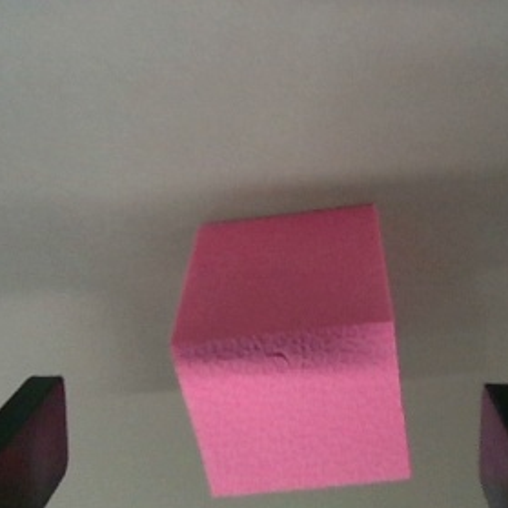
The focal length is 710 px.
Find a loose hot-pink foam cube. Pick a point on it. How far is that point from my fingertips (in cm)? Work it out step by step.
Where the fingertips would meet: pixel (274, 418), depth ≈ 16.4 cm
Loose hot-pink foam cube: pixel (290, 346), depth ≈ 18.3 cm
Ahead = object depth - fingertip depth = 18.3 - 16.4 = 1.9 cm
Right of the fingertips ≈ 0.3 cm
Down from the fingertips ≈ -1.2 cm
Distance = √(ahead² + right² + down²) = √(1.9² + 0.3² + (-1.2)²) = 2.3 cm
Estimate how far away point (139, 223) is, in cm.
23.2
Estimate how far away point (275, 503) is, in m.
0.292
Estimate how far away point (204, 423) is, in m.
0.193
